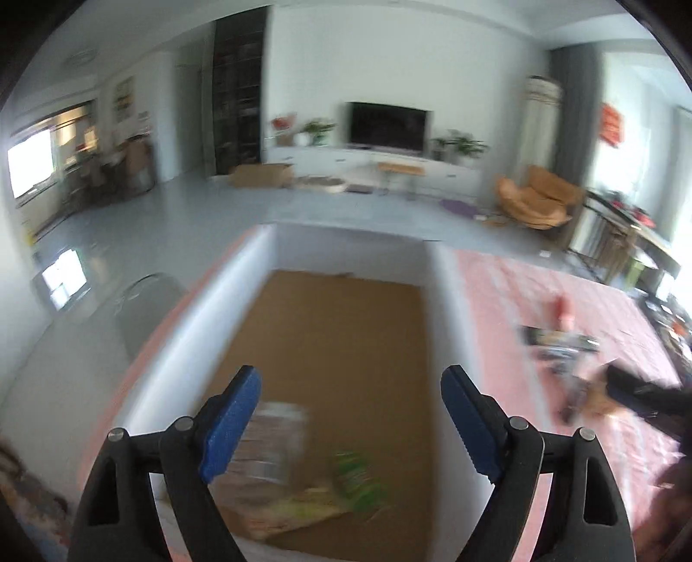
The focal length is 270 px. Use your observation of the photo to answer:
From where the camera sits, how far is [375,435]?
26.4 centimetres

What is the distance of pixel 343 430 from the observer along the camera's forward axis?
0.870 ft

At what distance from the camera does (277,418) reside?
0.267 meters

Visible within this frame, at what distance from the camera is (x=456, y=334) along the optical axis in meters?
0.272

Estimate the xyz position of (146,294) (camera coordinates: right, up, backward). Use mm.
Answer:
(-708, 11, -730)

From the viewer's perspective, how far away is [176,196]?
2533mm

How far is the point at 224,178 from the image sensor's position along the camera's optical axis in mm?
2852

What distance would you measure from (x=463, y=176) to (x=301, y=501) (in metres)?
2.927

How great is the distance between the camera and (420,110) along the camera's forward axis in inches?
86.16

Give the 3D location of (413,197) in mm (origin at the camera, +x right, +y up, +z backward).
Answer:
(652, 1015, -2533)

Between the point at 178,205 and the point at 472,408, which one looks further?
the point at 178,205

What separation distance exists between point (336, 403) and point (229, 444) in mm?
234

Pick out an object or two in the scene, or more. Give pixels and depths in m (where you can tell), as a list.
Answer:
- green packet (359, 476): 0.225 m
- television (389, 126): 2.354 m
- orange armchair (540, 199): 1.759 m
- dark sleeve (640, 389)
- white box (224, 303): 0.339 m
- table (540, 303): 0.478 m

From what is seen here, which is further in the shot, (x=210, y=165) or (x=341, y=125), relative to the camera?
(x=210, y=165)

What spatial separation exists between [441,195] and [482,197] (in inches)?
21.21

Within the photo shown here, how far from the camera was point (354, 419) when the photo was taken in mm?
278

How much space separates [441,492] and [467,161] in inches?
117.53

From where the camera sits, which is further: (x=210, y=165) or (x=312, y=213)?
(x=210, y=165)
